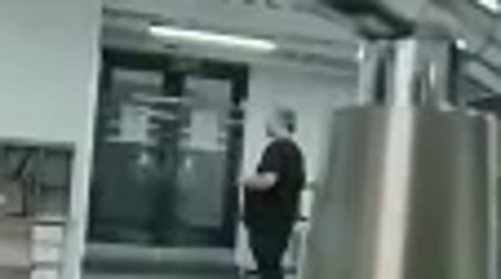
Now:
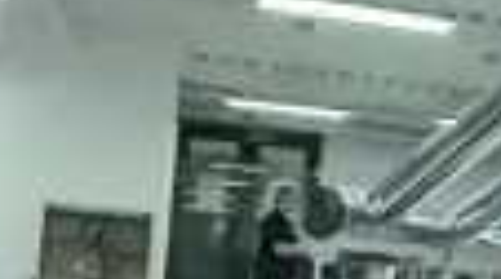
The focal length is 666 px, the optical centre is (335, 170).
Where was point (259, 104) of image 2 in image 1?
[184, 32]
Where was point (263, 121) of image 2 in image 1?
[189, 51]
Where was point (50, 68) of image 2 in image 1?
out of view
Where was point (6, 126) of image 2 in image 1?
out of view
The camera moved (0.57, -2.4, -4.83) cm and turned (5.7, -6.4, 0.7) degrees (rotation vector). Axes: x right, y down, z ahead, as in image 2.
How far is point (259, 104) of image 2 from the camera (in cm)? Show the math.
Match in image 1: (184, 32)
Lens distortion: small
With the camera's turn undone = (184, 32) rotated by (-5.7, 6.4, -0.7) degrees = (261, 103)
Parallax in x = 261 - 259 = 2 px, too small to triangulate
Depth: about 488.6 cm
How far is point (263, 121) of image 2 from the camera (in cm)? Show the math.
Match in image 1: (189, 51)
Lens distortion: small
With the camera's turn undone = (189, 51) rotated by (-5.7, 6.4, -0.7) degrees = (266, 121)
Parallax in x = 266 - 263 = 3 px, too small to triangulate
Depth: about 509.1 cm
